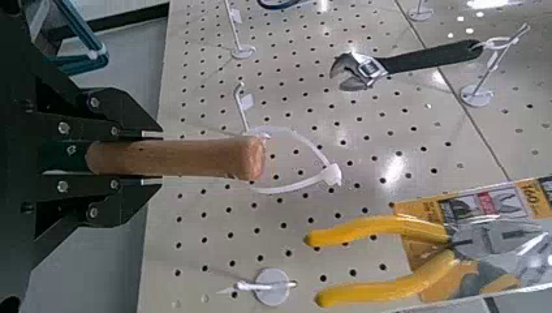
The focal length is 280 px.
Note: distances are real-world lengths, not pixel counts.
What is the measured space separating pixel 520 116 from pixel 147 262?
45.3 centimetres

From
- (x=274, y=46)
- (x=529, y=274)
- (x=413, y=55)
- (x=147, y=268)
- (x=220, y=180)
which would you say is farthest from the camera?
(x=274, y=46)

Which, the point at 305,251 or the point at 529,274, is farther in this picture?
the point at 305,251

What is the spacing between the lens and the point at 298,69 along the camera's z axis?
0.41 meters

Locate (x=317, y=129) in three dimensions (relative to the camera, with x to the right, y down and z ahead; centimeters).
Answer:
(5.0, -3.6, 35.4)

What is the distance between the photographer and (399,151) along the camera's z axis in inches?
12.81

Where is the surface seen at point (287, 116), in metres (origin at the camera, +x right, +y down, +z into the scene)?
(0.013, -0.055, 0.371)

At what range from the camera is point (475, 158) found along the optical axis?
1.013 ft

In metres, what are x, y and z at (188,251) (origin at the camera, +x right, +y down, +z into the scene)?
(-0.094, 0.098, 0.298)

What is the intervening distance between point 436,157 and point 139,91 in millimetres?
466

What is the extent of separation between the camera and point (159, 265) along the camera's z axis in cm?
29.3

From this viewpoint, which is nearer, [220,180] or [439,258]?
[439,258]

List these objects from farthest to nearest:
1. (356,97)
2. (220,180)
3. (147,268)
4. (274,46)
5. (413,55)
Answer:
(274,46)
(356,97)
(220,180)
(147,268)
(413,55)

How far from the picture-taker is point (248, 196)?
1.052 feet

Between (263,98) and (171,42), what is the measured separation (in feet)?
0.75

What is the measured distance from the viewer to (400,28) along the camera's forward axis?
430 millimetres

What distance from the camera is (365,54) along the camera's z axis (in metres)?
0.41

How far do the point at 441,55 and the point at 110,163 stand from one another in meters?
0.29

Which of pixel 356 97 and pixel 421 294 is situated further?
pixel 356 97

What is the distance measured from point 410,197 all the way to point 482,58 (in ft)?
0.79

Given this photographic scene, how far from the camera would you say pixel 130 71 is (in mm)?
519

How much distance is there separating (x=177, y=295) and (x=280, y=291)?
0.336 ft

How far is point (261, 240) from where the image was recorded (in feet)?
0.96
